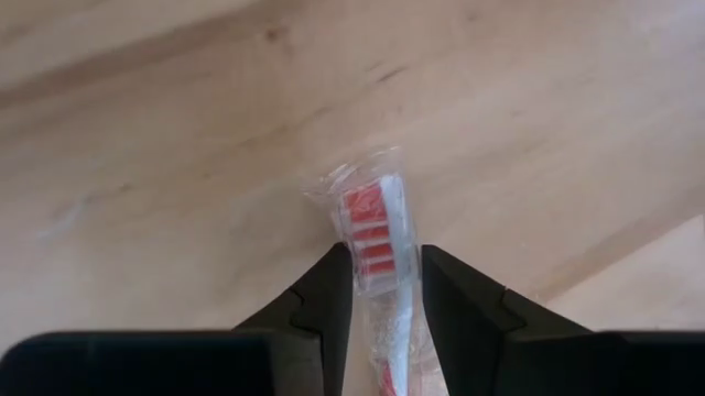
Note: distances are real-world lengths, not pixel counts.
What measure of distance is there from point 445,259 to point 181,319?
7.7 centimetres

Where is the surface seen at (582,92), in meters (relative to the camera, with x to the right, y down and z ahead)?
(0.080, -0.039, 0.125)

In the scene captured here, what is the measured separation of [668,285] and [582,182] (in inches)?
3.19

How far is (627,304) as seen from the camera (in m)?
0.158

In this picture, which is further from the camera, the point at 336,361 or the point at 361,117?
the point at 361,117

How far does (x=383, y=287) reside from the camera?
0.114 m

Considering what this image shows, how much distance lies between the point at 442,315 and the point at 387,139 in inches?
2.07

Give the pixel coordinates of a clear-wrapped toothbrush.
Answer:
(375,238)

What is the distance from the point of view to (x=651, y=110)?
13.7 centimetres

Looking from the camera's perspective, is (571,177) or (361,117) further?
(571,177)

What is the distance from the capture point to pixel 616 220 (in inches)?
5.68

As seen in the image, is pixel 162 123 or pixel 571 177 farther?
pixel 571 177

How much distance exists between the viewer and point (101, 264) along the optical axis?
0.093m

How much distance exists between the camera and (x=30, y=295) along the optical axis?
9.0 centimetres

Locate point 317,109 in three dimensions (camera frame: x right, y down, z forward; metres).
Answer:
(-0.010, -0.026, 0.100)

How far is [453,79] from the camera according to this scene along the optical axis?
0.110 m

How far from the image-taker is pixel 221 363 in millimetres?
35

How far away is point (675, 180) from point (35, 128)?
0.726ft
